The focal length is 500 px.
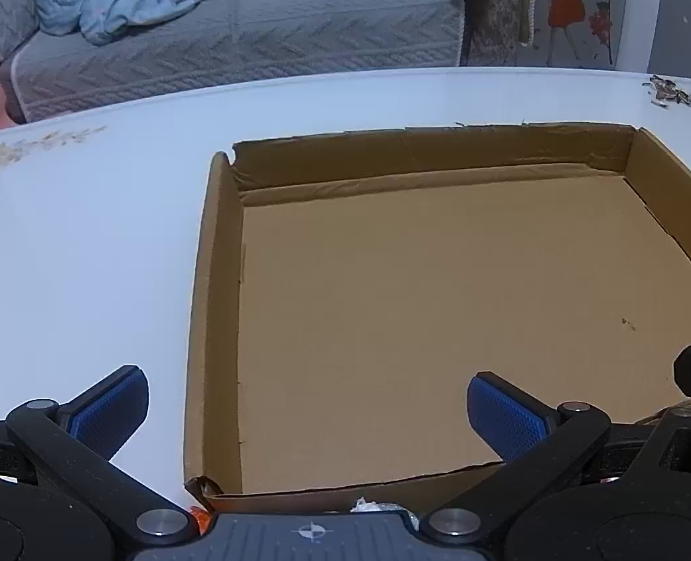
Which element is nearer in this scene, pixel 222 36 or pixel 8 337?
pixel 8 337

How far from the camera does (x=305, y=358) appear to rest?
0.832 ft

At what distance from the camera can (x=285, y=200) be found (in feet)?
1.13

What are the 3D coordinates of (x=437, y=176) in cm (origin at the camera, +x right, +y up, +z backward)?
(6.7, 7.5, -35.3)

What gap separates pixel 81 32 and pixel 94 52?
0.11 m

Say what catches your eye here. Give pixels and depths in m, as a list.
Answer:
- cardboard tray (207, 317): 0.216 m

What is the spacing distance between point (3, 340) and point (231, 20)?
1.00 meters

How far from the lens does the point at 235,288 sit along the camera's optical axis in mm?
281

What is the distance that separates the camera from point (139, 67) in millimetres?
1019

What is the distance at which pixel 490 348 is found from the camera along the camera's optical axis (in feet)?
0.82

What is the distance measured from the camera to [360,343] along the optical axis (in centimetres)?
25.8

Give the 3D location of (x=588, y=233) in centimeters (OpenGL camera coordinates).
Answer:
(16.6, 3.0, -31.1)

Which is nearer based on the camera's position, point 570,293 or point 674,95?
point 570,293

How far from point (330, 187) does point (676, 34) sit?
1.46 meters

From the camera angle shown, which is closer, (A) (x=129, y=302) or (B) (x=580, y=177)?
(A) (x=129, y=302)

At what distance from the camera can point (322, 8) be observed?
1.04 meters

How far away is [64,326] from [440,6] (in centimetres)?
112.1

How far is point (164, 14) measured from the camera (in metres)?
1.00
